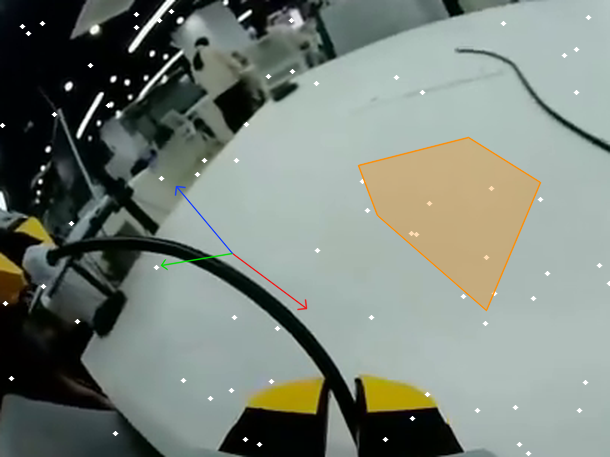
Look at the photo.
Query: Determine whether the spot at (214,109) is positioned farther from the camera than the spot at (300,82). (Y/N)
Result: Y
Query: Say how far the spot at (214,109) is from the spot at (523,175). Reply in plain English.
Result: 437.7 cm
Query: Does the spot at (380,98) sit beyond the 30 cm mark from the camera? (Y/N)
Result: Y
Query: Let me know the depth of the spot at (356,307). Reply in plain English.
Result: Maybe 23.6 cm.
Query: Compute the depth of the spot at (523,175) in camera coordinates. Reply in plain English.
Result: Looks like 22.3 cm.
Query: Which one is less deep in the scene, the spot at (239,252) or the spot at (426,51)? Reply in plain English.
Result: The spot at (239,252) is closer to the camera.
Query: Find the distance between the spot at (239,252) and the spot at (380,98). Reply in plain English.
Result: I get 36.0 cm.
